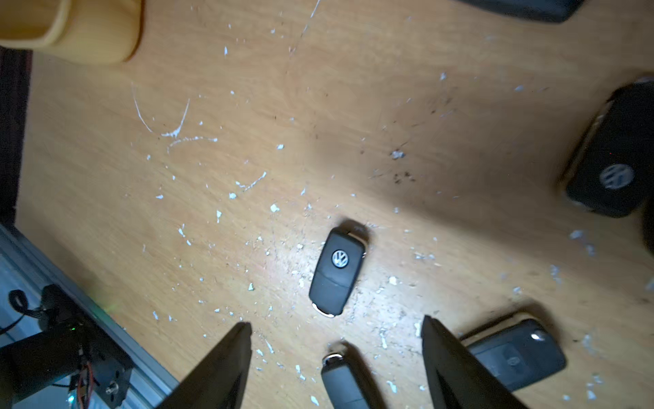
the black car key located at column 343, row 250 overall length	7.0cm
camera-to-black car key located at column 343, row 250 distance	17.5cm
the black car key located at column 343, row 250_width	3.2cm
